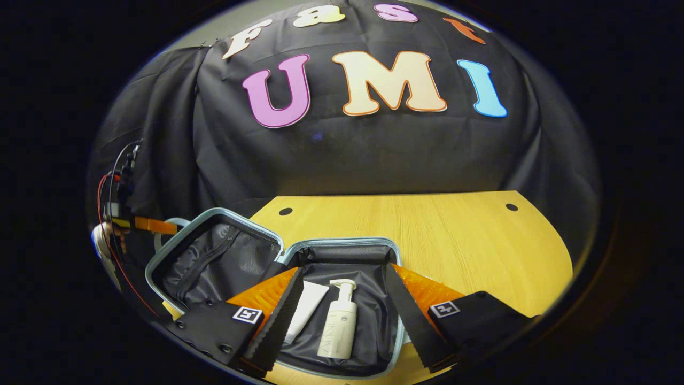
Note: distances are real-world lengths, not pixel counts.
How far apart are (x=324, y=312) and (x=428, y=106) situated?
0.704 meters

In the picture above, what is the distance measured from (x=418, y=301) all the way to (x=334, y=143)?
21.99 inches

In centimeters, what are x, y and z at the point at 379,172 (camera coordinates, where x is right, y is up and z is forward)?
(13.5, 10.0, 59.9)

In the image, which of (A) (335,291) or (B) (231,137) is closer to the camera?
(A) (335,291)

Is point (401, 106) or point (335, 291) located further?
point (401, 106)

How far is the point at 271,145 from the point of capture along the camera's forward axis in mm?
589

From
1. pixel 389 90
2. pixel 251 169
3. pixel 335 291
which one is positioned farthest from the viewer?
pixel 251 169

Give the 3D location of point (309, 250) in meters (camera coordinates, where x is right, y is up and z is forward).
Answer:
(-0.071, -0.132, 0.350)

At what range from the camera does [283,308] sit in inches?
3.17

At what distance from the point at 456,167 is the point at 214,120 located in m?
1.058

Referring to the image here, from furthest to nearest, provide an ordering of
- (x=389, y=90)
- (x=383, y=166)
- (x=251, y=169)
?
(x=251, y=169) > (x=383, y=166) > (x=389, y=90)

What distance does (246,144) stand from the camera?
600mm

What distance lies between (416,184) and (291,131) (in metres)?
0.510

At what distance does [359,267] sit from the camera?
0.335 meters

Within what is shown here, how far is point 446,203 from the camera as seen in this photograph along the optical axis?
1.744 feet

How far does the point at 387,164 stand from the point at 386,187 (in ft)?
0.338

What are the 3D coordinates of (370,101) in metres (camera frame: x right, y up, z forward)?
(0.092, 0.351, 0.467)

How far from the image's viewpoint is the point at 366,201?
62.5 cm

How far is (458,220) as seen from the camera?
1.424ft

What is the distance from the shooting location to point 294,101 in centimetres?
48.6

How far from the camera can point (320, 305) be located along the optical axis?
0.889 ft

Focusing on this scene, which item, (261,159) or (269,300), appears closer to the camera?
(269,300)

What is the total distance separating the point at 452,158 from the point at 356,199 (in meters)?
0.412
